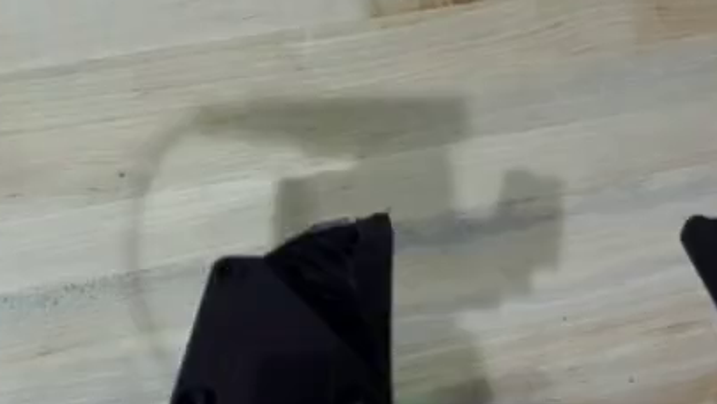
Query: Quick one: depth of the point at <645, 264> in cm?
Result: The depth is 45.1 cm.
Query: If I'm looking through this camera, how far away is the point at <400, 66> in cm?
Result: It's 43.1 cm away.
Query: The point at <400, 66> to the point at <597, 137>, how far in cm?
Result: Approximately 14.6 cm.
Query: What's the as-the-crow-flies distance from the point at <126, 46> to the point at <491, 256> in cm?
Result: It's about 27.9 cm.
